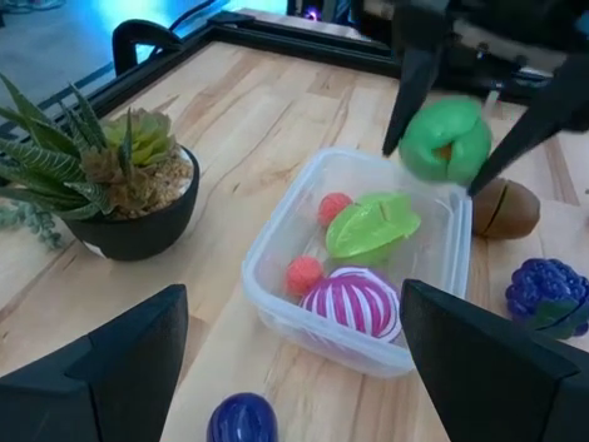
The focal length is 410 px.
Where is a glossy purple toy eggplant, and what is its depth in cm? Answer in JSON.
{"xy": [243, 427], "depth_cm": 19.1}
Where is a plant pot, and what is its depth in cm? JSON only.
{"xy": [129, 239], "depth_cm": 26.5}
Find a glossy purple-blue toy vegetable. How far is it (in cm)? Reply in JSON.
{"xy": [553, 304], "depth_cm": 24.9}
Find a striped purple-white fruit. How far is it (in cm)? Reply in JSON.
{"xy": [352, 298], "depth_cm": 23.4}
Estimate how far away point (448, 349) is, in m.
0.08
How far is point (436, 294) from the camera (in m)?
0.09
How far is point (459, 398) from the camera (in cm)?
8.0
